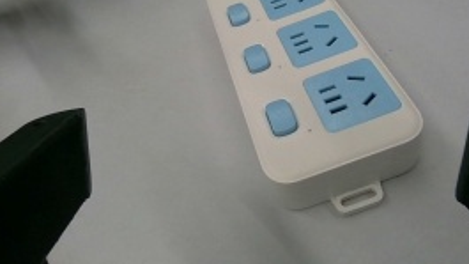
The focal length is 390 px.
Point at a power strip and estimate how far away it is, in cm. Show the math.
Pixel: (314, 73)
Opposite edges: (243, 110), (381, 60)
Span in the image = √((381 − 243)² + (110 − 60)²) = 147 px
Actual span ≈ 7.0 cm
Distance = focal length × actual span ÷ span in the image = 390 × 7.0 ÷ 147 = 18.6 cm
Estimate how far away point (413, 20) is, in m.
0.233
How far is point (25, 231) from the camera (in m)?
0.066
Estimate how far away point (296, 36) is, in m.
0.209
